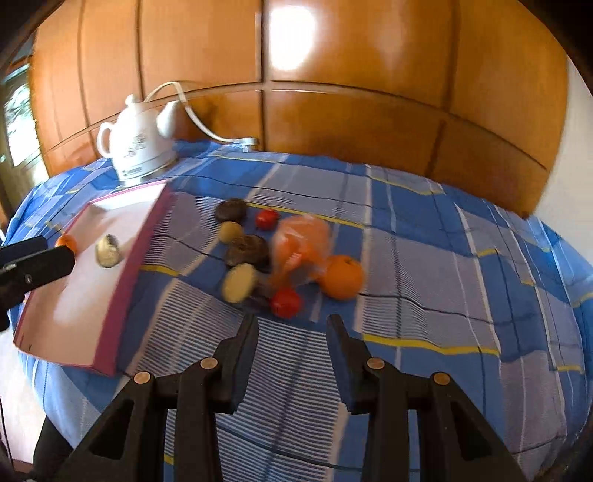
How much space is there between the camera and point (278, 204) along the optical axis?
31.7 cm

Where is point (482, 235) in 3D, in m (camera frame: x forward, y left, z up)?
(0.253, -0.288, 0.035)

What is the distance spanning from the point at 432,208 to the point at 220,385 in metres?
0.40

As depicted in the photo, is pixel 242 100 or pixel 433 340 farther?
pixel 242 100

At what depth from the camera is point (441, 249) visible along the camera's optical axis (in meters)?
0.26

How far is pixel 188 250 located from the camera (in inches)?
9.53

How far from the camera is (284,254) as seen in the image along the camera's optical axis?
0.20 meters

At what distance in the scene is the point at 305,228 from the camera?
19.5cm

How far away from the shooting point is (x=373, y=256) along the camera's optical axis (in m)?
0.25

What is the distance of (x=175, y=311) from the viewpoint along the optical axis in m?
0.18

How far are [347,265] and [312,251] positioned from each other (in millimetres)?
36

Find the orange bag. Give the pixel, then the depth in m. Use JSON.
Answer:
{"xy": [300, 245], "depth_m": 0.188}

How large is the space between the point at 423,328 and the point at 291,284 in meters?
0.13

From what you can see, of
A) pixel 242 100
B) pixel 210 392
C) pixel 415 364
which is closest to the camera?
pixel 210 392

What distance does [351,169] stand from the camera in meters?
0.41

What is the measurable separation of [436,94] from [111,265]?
0.62 m

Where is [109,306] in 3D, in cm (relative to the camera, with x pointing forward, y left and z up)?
(14.7, 15.7, -4.1)

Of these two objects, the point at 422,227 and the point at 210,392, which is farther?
the point at 422,227
